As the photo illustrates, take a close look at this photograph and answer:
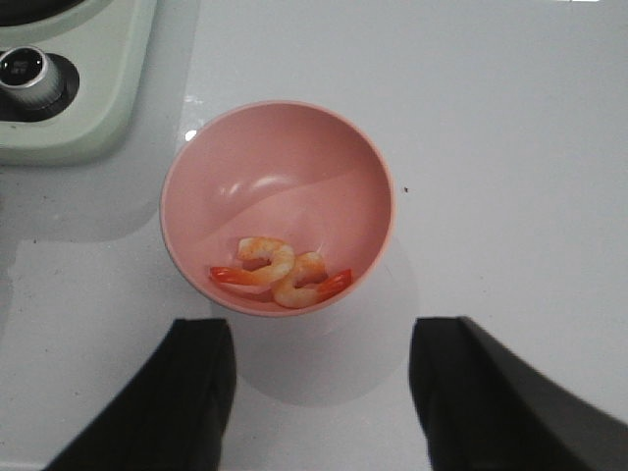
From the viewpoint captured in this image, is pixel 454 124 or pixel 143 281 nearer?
pixel 143 281

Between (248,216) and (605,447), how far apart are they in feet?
0.917

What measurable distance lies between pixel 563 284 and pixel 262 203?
0.209 m

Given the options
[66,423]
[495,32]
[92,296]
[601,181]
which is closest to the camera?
[66,423]

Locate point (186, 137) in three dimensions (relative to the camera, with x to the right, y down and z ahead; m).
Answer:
(-0.093, -0.065, 0.365)

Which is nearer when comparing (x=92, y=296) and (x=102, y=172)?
(x=92, y=296)

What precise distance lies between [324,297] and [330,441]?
8.6 cm

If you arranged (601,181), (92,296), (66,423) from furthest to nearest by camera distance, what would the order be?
(601,181), (92,296), (66,423)

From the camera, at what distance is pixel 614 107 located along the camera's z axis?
0.375m

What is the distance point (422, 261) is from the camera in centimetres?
32.9

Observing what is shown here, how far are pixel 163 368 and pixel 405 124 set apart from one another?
31.2 centimetres

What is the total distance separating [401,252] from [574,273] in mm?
115

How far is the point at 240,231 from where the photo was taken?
32.7 centimetres

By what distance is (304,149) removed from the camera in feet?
1.067

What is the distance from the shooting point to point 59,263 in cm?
32.9

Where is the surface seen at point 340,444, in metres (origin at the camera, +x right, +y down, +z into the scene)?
(0.017, 0.131, 0.289)

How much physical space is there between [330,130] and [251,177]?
2.59 inches

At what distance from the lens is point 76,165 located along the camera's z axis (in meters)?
0.356

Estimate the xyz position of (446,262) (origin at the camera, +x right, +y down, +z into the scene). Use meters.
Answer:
(0.092, 0.026, 0.329)

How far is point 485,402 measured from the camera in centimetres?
8.5

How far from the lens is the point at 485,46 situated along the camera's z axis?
0.395 m

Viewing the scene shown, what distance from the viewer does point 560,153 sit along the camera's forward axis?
360 millimetres

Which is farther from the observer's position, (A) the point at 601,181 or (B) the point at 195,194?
(A) the point at 601,181
